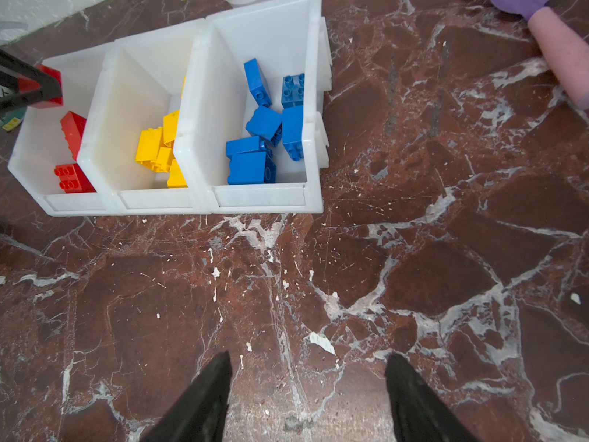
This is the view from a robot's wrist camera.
Need the vertical delta between the gripper's pointing axis and the pink handle at 572,72 in gripper coordinates.
A: up by 10 cm
B: down by 10 cm

A

Tell me the distance from the viewpoint to the pink handle at 572,72.
A: 63 cm
B: 20 cm
C: 36 cm

B

Is the pink handle at 572,72 left or right of the robot hand?
A: left
B: right

B

